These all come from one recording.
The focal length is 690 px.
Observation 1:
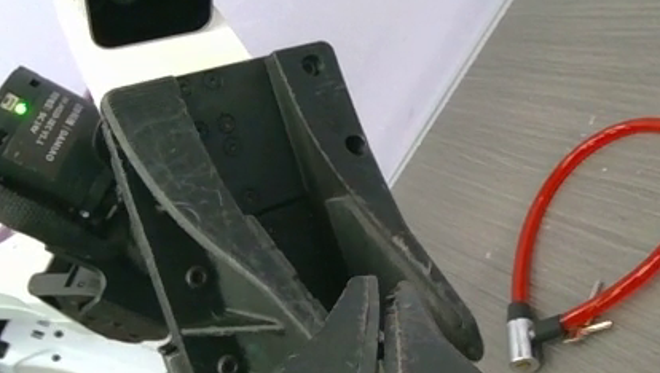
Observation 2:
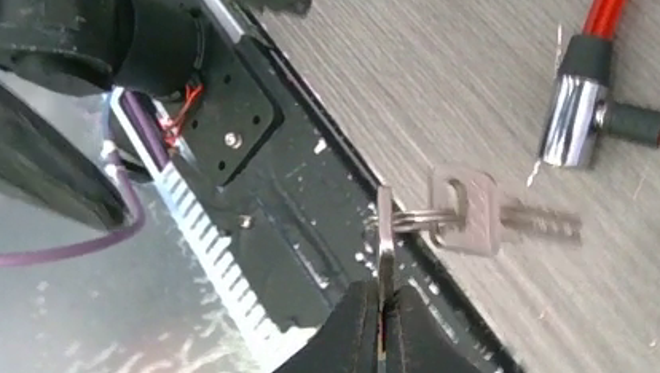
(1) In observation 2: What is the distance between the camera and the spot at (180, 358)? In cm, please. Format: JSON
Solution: {"estimate_cm": 47.6}
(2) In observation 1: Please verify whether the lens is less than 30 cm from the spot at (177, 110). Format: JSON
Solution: {"estimate": true}
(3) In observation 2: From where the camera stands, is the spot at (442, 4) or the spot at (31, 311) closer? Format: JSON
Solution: {"estimate": "spot at (442, 4)"}
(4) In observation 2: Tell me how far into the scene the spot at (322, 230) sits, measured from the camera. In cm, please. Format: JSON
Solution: {"estimate_cm": 41.1}
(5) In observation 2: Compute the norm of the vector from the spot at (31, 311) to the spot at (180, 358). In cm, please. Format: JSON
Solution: {"estimate_cm": 18.6}
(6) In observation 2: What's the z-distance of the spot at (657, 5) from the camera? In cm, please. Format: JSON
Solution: {"estimate_cm": 30.4}
